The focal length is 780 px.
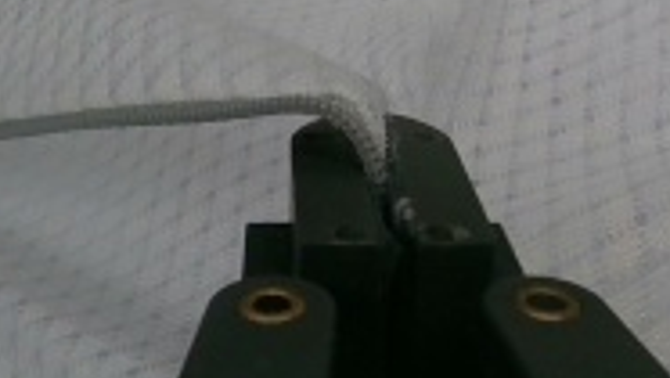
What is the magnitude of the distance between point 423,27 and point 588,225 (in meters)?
0.065

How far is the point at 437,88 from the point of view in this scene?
172mm

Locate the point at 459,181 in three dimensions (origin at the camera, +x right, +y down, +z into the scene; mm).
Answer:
(15, -1, 93)

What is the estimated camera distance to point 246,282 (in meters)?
0.079

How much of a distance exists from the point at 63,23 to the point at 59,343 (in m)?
0.095

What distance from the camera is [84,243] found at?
0.523ft

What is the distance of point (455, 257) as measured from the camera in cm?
8.0

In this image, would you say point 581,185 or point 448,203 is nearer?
point 448,203

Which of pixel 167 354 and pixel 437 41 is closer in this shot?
pixel 167 354

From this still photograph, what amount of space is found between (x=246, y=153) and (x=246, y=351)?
0.099m

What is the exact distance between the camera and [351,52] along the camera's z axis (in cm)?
18.2

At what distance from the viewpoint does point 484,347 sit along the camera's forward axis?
7.7 cm

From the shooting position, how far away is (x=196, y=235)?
0.154 meters

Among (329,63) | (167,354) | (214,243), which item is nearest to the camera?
(167,354)

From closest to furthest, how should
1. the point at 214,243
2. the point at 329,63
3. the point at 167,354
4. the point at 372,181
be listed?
the point at 372,181 → the point at 167,354 → the point at 214,243 → the point at 329,63

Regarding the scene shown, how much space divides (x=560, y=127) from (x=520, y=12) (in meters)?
0.033

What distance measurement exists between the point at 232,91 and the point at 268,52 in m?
0.016

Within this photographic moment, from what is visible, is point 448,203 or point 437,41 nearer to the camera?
point 448,203

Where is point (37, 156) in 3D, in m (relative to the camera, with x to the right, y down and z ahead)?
(-0.066, -0.007, 0.173)

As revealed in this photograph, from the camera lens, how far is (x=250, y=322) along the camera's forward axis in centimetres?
7.3

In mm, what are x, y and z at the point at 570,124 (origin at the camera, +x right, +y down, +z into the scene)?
(48, -13, 161)

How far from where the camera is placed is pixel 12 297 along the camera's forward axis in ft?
0.493

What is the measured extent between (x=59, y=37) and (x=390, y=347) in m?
0.141
